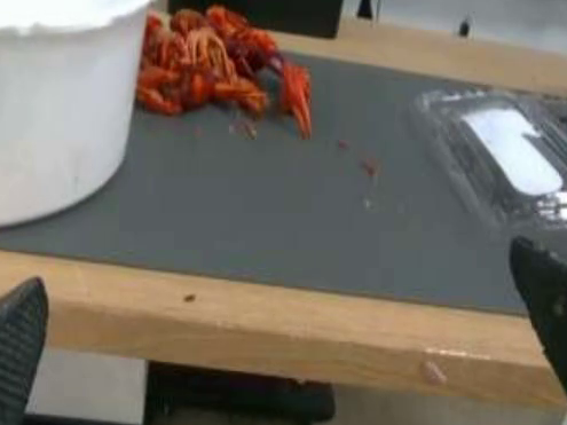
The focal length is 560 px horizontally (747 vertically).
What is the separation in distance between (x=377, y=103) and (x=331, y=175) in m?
0.17

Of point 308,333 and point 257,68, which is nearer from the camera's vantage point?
point 308,333

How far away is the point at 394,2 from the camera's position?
3.06 metres

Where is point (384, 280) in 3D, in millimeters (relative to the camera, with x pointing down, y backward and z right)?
(29, -329, 57)

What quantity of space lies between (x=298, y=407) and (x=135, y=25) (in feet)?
3.50

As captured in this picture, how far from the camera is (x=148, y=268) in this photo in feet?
0.96

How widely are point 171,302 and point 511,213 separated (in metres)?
0.24

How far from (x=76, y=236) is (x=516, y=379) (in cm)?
24.0

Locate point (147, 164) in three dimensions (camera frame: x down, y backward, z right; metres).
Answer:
(-0.025, -0.378, -0.094)

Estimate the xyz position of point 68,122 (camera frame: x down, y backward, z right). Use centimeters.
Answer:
(-3.6, -28.7, -11.4)

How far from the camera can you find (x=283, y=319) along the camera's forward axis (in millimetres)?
284

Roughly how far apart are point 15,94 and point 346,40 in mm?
563

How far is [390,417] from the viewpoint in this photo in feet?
4.60

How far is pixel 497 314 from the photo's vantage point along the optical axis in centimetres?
32.7

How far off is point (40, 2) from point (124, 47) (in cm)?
15.7

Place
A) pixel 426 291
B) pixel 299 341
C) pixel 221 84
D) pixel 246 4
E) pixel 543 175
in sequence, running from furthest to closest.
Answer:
pixel 246 4 → pixel 221 84 → pixel 543 175 → pixel 426 291 → pixel 299 341

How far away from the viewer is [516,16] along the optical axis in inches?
125.93

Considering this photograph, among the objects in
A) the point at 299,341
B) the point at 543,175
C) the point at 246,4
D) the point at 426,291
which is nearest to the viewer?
the point at 299,341

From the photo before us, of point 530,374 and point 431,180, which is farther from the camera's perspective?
point 431,180

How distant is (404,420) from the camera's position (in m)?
1.41

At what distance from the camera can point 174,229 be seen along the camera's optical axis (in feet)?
1.07

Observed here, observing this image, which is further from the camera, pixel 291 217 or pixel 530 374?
pixel 291 217

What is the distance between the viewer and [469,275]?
352 mm
